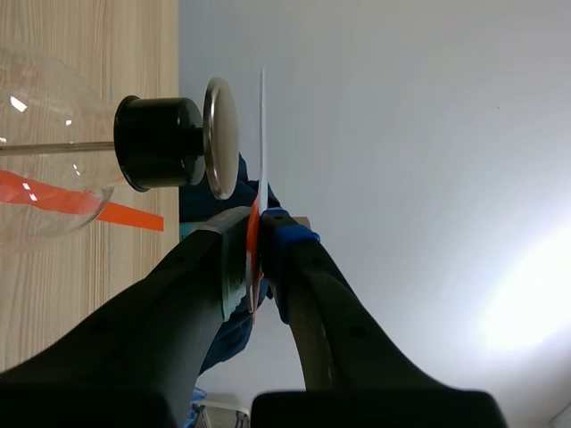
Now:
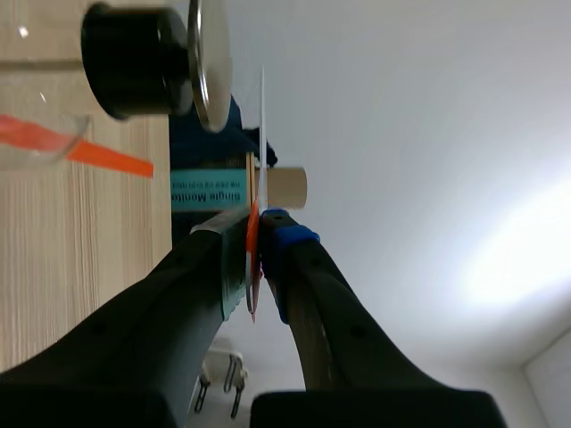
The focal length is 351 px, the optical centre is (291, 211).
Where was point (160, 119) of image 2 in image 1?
hidden
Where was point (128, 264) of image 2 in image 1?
hidden
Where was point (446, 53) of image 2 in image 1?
[440, 106]
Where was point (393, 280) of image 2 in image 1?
[404, 328]
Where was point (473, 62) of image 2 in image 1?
[466, 114]
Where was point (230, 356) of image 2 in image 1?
[237, 413]
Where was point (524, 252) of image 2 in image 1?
[536, 297]
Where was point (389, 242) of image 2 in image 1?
[397, 288]
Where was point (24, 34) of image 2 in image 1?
[68, 123]
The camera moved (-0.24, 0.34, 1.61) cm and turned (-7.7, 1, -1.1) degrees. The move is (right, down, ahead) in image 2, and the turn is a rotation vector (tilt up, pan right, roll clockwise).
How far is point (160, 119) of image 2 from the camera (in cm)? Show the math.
Same point in image 1: hidden, so can't triangulate
Estimated depth ≈ 47.3 cm
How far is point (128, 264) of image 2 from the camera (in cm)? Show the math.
Same point in image 1: hidden, so can't triangulate
Estimated depth ≈ 37.2 cm
